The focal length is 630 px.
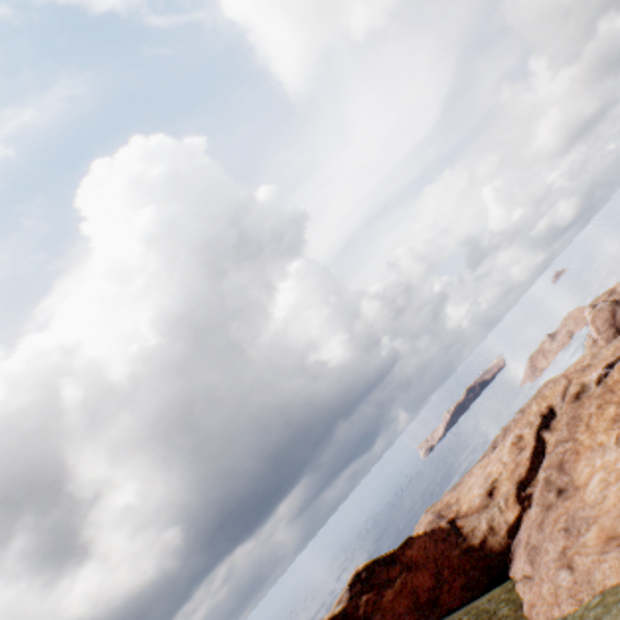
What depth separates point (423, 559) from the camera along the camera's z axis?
59.0 m

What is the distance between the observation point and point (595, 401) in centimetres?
5689

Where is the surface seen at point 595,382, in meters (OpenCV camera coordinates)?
(28.39, 6.96, 60.14)

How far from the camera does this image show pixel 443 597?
184ft

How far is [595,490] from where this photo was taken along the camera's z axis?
134ft

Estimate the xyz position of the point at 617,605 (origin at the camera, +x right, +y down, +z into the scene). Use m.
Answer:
(12.93, 12.03, 26.55)

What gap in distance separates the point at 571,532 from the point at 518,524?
24.2m

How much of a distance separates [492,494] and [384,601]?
23.4 m

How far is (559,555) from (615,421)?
1814 centimetres

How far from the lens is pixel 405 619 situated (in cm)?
5362

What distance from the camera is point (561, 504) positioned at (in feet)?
149

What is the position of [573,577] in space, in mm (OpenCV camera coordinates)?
(13999, 13673, 33498)

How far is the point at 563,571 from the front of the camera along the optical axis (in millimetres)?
34747

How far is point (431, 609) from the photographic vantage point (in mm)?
55139

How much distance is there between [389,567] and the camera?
190ft

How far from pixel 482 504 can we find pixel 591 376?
1930 centimetres
